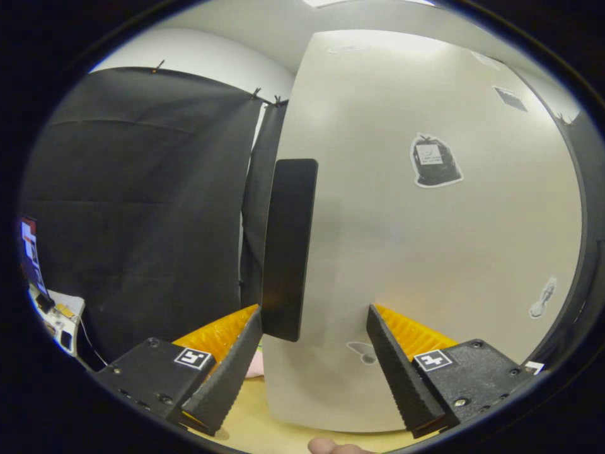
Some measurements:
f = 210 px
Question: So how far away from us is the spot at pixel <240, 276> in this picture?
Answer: 61.2 centimeters.

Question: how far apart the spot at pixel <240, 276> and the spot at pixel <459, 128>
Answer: 66.1 centimeters.

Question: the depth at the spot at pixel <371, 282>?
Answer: 12.7 centimeters.

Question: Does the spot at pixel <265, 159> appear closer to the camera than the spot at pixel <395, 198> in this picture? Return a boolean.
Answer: False

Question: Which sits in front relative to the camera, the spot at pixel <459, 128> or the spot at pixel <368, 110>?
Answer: The spot at pixel <459, 128>.

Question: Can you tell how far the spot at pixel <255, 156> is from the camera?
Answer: 62.0 centimeters.

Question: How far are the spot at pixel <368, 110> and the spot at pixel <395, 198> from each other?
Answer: 9.0 centimeters.

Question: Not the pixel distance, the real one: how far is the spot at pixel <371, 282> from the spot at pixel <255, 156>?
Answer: 61.8 centimeters.

